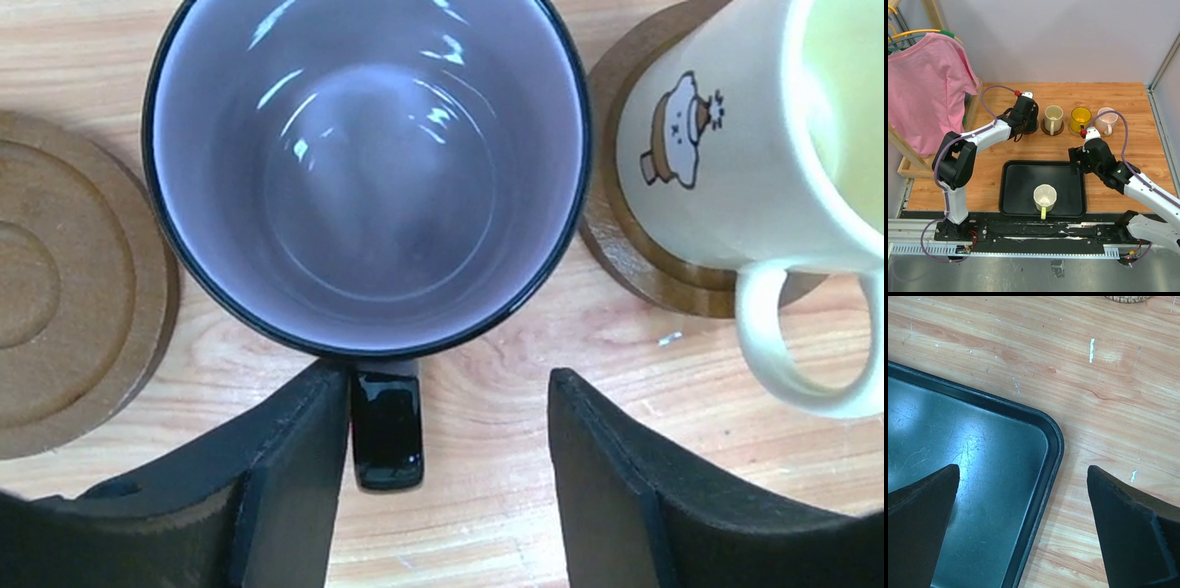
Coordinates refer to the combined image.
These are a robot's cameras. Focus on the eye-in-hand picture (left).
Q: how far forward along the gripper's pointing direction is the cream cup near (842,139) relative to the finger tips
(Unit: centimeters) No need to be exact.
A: 9
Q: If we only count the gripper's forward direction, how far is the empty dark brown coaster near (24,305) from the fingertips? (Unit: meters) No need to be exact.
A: 0.05
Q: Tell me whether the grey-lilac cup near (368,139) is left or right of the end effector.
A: left
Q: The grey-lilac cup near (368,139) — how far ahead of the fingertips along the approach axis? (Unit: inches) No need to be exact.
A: 3
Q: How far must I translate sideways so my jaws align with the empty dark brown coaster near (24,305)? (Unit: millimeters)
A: left by 137
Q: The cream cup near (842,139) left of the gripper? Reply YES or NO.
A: NO
